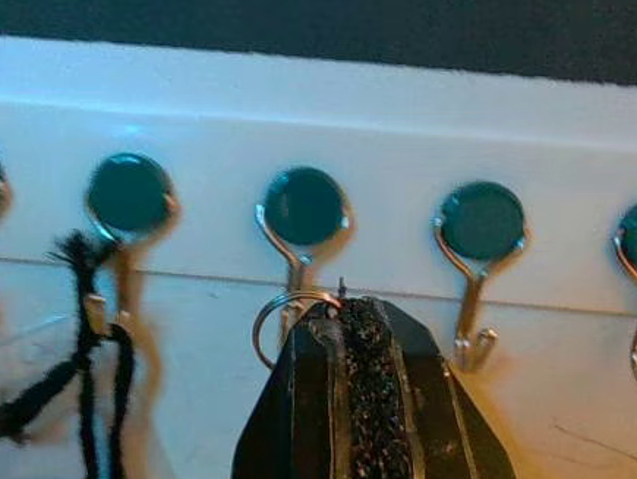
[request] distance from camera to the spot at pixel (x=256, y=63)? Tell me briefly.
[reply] Looks like 14 cm.
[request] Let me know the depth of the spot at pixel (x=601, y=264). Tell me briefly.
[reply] Roughly 14 cm from the viewpoint.
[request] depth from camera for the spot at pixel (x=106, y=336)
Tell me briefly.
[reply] Roughly 14 cm from the viewpoint.
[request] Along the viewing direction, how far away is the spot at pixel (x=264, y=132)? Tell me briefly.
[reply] Looks like 14 cm.
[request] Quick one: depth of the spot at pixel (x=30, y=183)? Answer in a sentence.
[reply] That's 14 cm.
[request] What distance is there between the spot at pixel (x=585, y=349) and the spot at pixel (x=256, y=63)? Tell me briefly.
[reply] Close to 10 cm.
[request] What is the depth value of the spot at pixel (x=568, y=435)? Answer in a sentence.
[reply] I'd say 15 cm.
